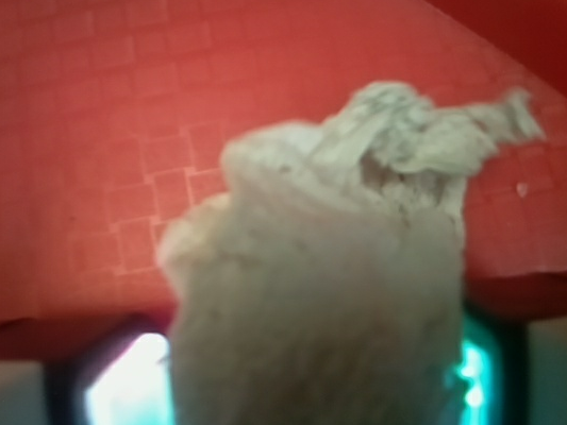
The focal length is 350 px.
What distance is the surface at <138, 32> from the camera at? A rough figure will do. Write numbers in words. Eight centimetres
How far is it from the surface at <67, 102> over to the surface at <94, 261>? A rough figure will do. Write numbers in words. Four centimetres
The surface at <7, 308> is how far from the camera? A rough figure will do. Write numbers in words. Seven centimetres
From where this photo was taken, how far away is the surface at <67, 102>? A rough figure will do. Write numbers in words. Eight centimetres
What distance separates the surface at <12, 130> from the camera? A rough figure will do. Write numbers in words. Eight centimetres
